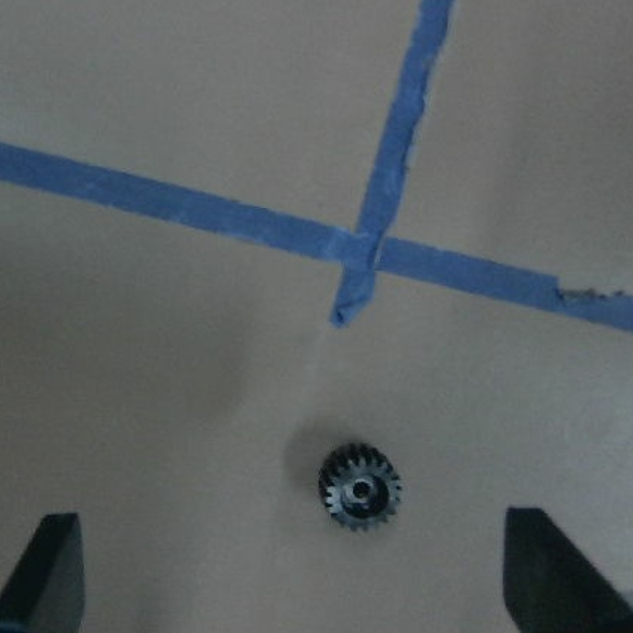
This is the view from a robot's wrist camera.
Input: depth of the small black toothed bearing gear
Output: 7.6 inches.
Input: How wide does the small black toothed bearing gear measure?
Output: 0.8 inches.
